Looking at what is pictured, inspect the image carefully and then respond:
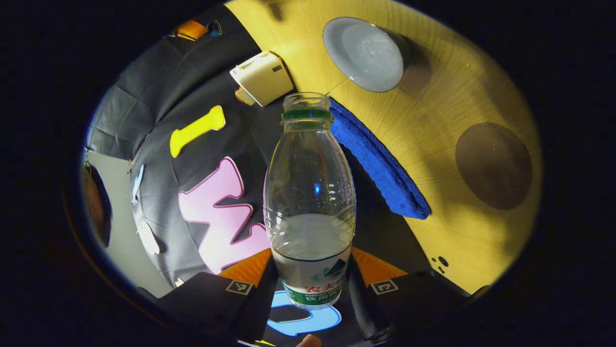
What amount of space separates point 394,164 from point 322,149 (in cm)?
25.7

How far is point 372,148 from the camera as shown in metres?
0.306

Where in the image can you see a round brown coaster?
[493,166]

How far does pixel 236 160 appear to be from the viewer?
439 mm

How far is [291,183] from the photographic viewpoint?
80mm

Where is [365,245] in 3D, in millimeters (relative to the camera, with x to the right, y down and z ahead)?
(149, 201, 340)

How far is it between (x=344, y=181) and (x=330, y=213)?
21 mm

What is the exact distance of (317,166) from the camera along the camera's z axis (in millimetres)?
79

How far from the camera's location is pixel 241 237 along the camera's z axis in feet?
1.196

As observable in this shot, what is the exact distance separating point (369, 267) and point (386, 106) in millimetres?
240

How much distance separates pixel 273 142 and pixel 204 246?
45.0cm

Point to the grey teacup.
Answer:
[363,53]

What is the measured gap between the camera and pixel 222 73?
0.592 metres

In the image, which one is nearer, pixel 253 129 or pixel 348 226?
pixel 348 226

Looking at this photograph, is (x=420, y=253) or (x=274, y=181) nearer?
(x=274, y=181)

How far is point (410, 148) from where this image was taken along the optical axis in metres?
0.211

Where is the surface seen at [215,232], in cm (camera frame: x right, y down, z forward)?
(-27.8, 19.2, 37.4)

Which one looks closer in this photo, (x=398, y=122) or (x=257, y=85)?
(x=398, y=122)

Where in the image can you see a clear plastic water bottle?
(310, 193)

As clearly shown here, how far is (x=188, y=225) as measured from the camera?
402mm
